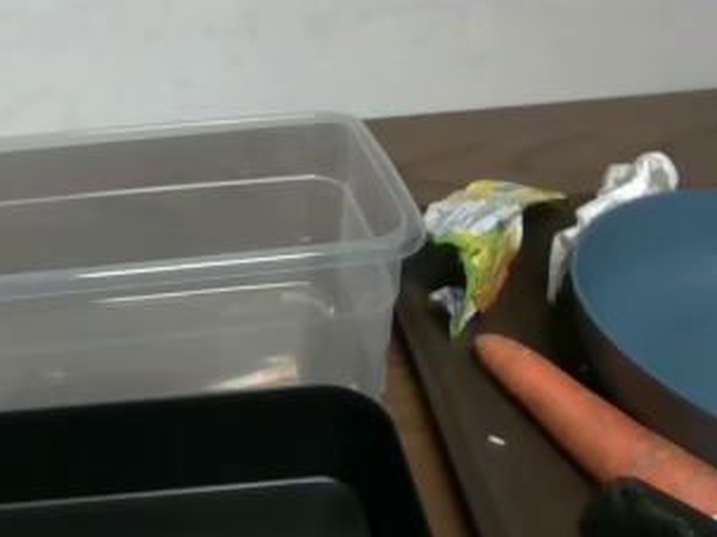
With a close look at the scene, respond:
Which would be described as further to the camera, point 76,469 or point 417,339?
point 417,339

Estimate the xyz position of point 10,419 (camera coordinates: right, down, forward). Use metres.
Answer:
(-0.129, 0.057, 0.270)

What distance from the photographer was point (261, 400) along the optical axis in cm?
28.9

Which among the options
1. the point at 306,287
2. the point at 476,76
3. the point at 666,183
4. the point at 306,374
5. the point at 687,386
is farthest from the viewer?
the point at 476,76

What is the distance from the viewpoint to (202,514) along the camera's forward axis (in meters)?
0.29

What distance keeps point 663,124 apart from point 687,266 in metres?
0.25

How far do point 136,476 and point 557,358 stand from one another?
0.20m

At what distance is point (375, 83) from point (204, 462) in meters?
0.40

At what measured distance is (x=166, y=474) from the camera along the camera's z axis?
0.29 m

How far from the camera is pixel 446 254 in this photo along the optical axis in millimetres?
445

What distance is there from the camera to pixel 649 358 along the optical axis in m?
0.38

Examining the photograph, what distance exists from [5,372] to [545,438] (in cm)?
21.9

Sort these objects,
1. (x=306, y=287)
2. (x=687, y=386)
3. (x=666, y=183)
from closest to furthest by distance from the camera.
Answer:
(x=306, y=287)
(x=687, y=386)
(x=666, y=183)

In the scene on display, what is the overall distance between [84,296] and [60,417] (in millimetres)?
50

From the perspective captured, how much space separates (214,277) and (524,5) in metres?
0.44

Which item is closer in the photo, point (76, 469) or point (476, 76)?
point (76, 469)

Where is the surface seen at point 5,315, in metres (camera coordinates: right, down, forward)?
(-0.125, 0.017, 0.258)

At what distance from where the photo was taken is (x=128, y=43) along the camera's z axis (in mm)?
553

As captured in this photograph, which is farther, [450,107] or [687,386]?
[450,107]

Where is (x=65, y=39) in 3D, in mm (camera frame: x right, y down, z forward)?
(-217, -171, 539)

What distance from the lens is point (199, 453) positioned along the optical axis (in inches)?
11.56

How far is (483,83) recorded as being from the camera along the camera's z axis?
2.121 feet

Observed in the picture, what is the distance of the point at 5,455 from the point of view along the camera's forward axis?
27.6cm
